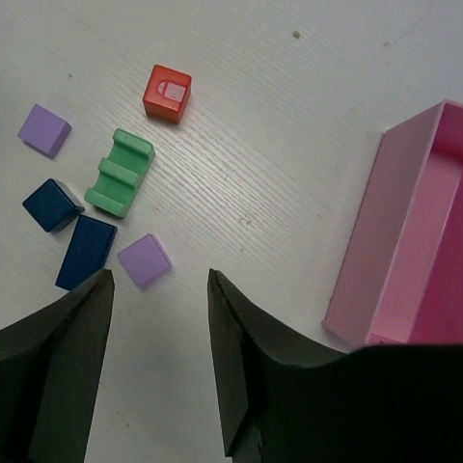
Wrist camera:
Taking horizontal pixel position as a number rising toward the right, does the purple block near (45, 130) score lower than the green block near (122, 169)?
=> Yes.
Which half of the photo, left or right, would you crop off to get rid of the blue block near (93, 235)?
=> Left.
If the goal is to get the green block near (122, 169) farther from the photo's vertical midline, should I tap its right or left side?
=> Right.
